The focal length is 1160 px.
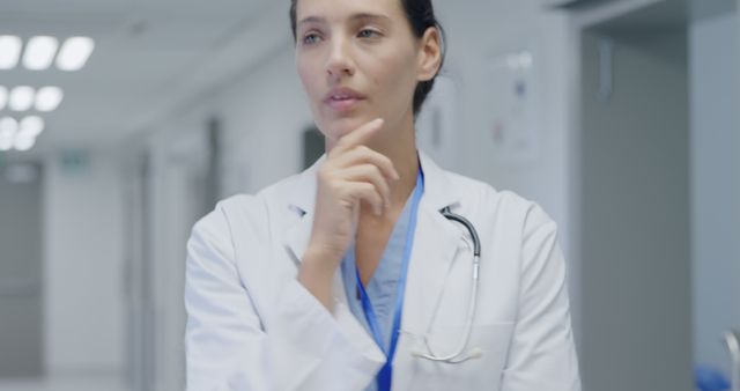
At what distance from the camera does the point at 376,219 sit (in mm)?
1358

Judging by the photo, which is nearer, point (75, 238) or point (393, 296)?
point (393, 296)

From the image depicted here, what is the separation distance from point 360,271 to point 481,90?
2.83 meters

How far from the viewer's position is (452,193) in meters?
1.40

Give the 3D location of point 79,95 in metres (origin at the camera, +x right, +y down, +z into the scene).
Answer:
(-2.23, -0.77, 8.91)

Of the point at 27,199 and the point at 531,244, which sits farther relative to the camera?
the point at 27,199

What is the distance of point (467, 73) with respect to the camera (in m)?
4.22

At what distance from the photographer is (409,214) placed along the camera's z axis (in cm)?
137

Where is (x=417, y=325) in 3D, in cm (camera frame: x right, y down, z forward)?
(5, 14, 127)

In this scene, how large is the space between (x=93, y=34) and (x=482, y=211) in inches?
206

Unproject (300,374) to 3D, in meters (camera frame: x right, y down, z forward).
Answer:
(-0.07, 0.18, 1.20)

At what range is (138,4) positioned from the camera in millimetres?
5469

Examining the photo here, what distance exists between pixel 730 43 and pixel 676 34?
160 cm

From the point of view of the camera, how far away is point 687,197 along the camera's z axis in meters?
3.73

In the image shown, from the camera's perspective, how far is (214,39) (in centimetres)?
657

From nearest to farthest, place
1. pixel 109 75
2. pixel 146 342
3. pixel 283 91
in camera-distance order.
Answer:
pixel 283 91, pixel 109 75, pixel 146 342

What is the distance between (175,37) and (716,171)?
3.05 m

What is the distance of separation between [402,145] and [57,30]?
16.8 feet

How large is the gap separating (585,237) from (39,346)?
11518 mm

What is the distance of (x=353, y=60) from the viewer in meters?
1.24

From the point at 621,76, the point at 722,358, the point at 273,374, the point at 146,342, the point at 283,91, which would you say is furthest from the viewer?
the point at 146,342

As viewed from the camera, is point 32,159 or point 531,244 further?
point 32,159

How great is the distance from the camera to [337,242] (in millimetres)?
1209
